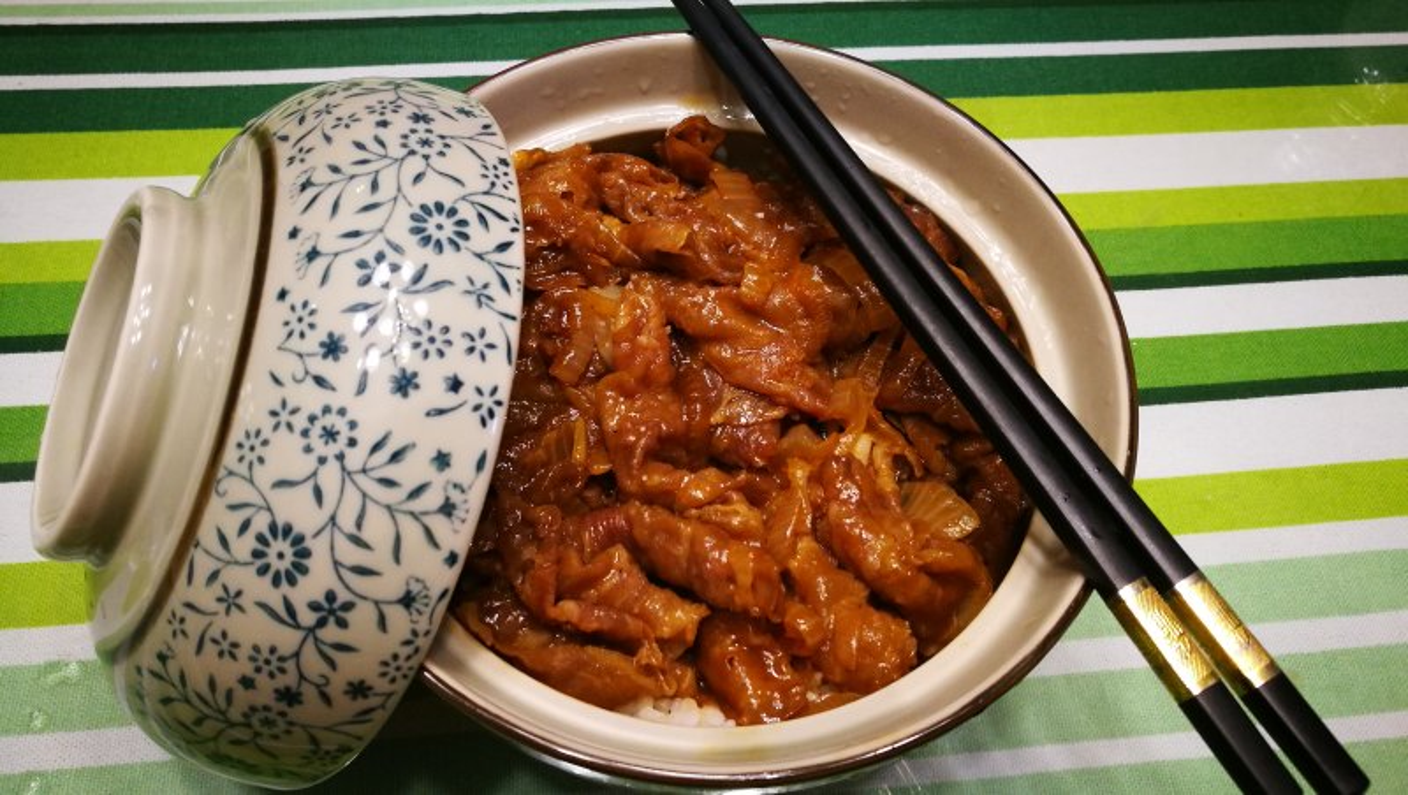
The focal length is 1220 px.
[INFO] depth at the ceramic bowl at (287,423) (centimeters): 23.6
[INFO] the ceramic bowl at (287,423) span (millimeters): 138
